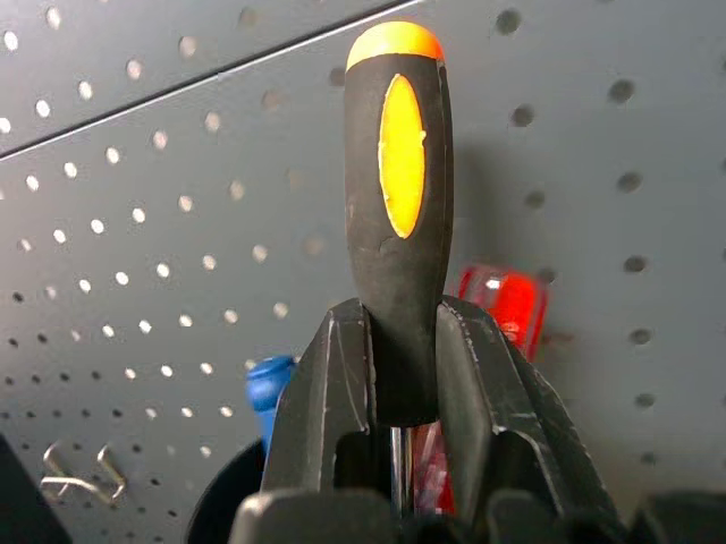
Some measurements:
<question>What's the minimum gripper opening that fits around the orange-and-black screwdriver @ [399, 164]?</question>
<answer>About 2.1 centimetres.</answer>
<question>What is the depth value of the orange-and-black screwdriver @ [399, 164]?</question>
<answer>Roughly 8.5 centimetres.</answer>
